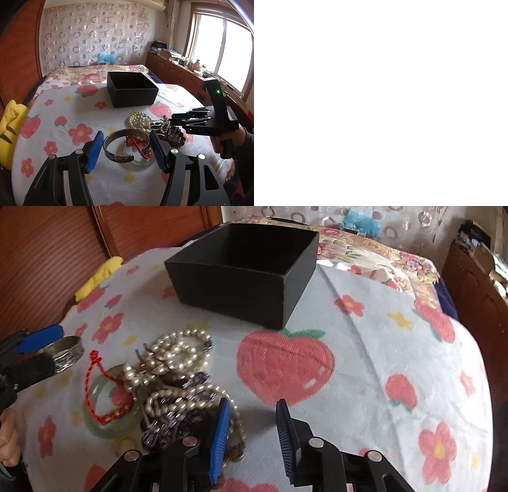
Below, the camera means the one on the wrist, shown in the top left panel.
Measure the straight-line distance from the surface at (112,90) to the black box at pixel (131,89).
Answer: 6.0 cm
Measure the straight-line distance from the white flowered worktop at pixel (63,126) to the surface at (63,66).
Answer: 207.6 cm
Measure the straight-line distance from the surface at (83,71) to the surface at (103,155).
Answer: 125.3 cm
Measure the straight-line distance from the surface at (205,63) to the surface at (168,54).
Answer: 77.7 cm
